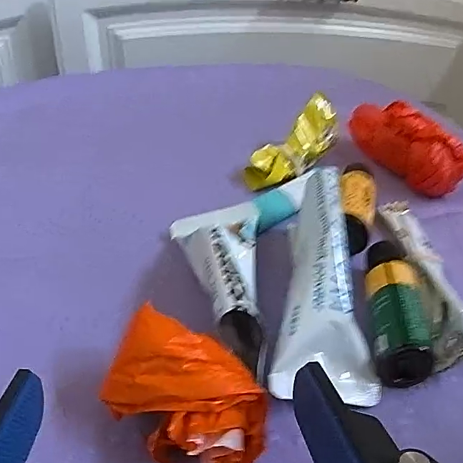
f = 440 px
[request] Suppose the yellow wrapper leans over sideways onto the red bag ball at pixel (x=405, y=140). Which side of the yellow wrapper should be propped, right or left, camera's view?
[A] left [B] right
[reply] B
[request] Trimming a strip off just one side edge, which side, right or left, would you crop to cut out the yellow wrapper but keep the orange plastic wad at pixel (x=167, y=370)?
[A] left [B] right
[reply] B
[request] From which side of the photo should a sideways-moving cover start so that the orange plastic wad stays visible longer than the red bag ball, left or right?
[A] right [B] left
[reply] A
